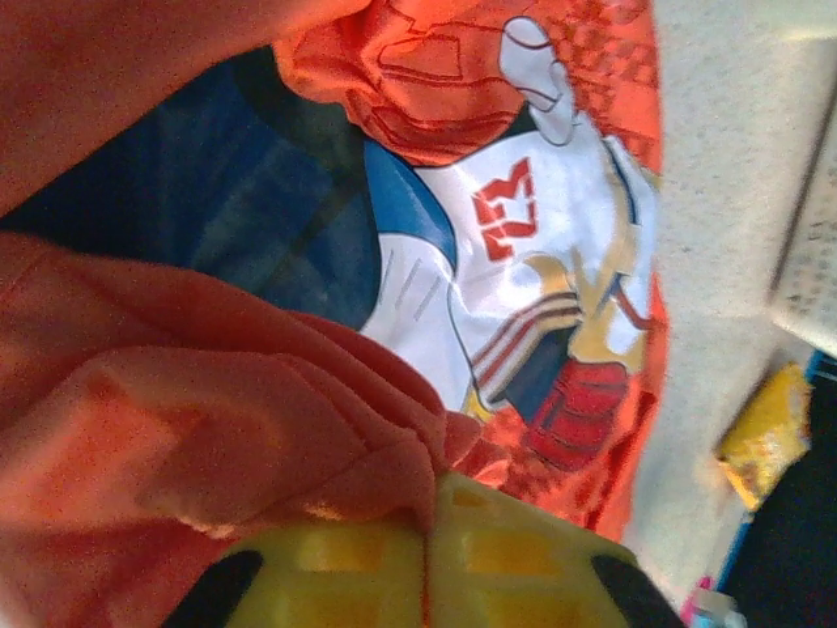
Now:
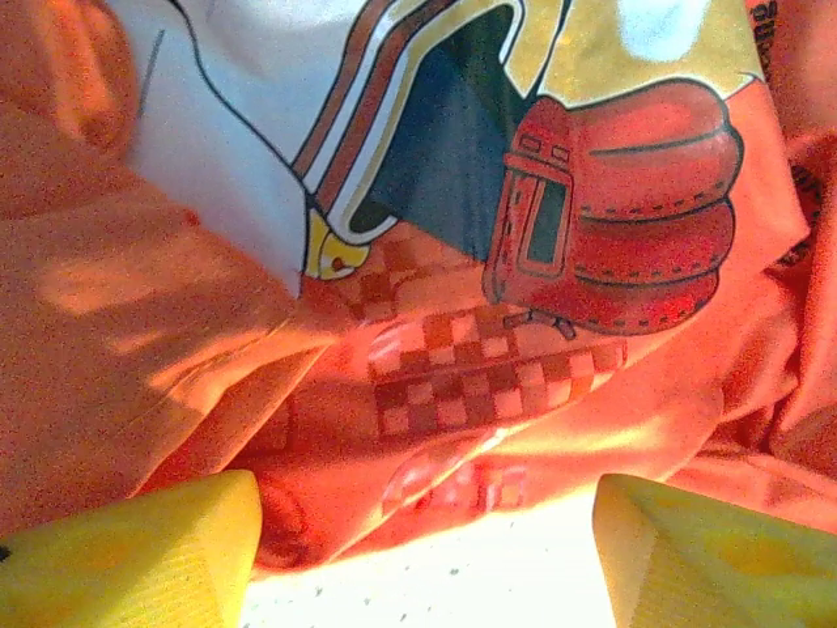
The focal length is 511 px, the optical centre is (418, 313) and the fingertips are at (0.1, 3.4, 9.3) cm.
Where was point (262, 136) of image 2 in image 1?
[461, 342]
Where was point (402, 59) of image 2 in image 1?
[533, 328]
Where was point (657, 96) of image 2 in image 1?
[609, 366]
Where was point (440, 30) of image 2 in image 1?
[555, 323]
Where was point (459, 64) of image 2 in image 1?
[557, 338]
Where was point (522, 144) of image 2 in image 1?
[560, 376]
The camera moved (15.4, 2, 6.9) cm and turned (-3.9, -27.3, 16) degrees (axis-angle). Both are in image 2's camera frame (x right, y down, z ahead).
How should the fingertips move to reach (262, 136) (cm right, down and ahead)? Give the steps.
In image 1: (461, 342)
Lens distortion: small
Corrected for the turn = (461, 342) rotated by (3.9, 27.3, -16) degrees = (738, 255)
Shift in x = 738 - 262 = 476 px
Pixels from centre = 738 - 418 = 320 px
Depth = (focal length × move right - pixels from centre × move ahead) / shift = (511 × 15.4 - 320 × 6.9) / 476 = (7869.4 - 2208) / 476 = 5661.4 / 476 = 11.9 cm
Right of the camera = (x - centre x) × depth / focal length = (262 - 418) × 11.9 / 511 = -3.6 cm
Down from the camera = (y - centre y) × depth / focal length = (136 - 313) × 11.9 / 511 = -4.1 cm
From the fingertips = (right, down, depth) - fingertips = (-3.6, -4.1, 11.9) - (0.1, 3.4, 9.3) = (-3.7, -7.5, 2.6) cm
If I closed now, would that point be between the fingertips? no
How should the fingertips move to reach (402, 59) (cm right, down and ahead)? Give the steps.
In image 1: (533, 328)
Lens distortion: small
Corrected for the turn = (533, 328) rotated by (3.9, 27.3, -16) degrees = (837, 210)
Shift in x = 837 - 402 = 435 px
Pixels from centre = 837 - 418 = 419 px
Depth = (focal length × move right - pixels from centre × move ahead) / shift = (511 × 15.4 - 419 × 6.9) / 435 = (7869.4 - 2891.1) / 435 = 4978.3 / 435 = 11.4 cm
Right of the camera = (x - centre x) × depth / focal length = (402 - 418) × 11.4 / 511 = -0.4 cm
Down from the camera = (y - centre y) × depth / focal length = (59 - 313) × 11.4 / 511 = -5.7 cm
From the fingertips = (right, down, depth) - fingertips = (-0.4, -5.7, 11.4) - (0.1, 3.4, 9.3) = (-0.5, -9.1, 2.1) cm
If I closed now, would that point be between the fingertips? no
